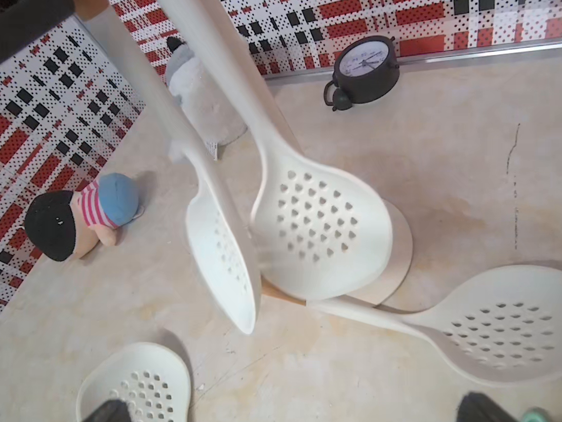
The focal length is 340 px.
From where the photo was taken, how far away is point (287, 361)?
349 mm

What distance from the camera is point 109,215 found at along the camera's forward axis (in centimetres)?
57.0

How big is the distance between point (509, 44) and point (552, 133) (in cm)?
17.8

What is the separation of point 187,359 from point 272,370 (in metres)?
0.117

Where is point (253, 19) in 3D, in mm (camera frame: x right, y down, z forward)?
(-47, -316, 630)

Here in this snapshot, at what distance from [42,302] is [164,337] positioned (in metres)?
0.305

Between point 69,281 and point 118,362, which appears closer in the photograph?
point 118,362

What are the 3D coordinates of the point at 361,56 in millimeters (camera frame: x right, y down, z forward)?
(118, -207, 506)

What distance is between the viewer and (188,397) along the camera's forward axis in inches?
14.64

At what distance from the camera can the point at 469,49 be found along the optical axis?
484mm

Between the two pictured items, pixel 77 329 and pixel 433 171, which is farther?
pixel 77 329

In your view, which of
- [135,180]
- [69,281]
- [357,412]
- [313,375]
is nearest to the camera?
[357,412]

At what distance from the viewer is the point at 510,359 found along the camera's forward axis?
0.251 metres

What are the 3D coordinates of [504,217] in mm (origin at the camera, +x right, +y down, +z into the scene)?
(218, 7, 328)

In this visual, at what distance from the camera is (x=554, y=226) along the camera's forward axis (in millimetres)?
305

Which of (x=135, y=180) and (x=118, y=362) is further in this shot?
(x=135, y=180)

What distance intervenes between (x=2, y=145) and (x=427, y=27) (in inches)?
30.18

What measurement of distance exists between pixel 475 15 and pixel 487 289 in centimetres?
36.7

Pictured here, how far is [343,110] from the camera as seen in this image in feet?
1.685

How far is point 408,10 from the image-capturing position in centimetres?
50.8

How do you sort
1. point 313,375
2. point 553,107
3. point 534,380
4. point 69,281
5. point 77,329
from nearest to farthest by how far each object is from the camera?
point 534,380
point 313,375
point 553,107
point 77,329
point 69,281

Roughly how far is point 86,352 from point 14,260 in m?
0.343

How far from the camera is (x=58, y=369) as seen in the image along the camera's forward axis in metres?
0.492
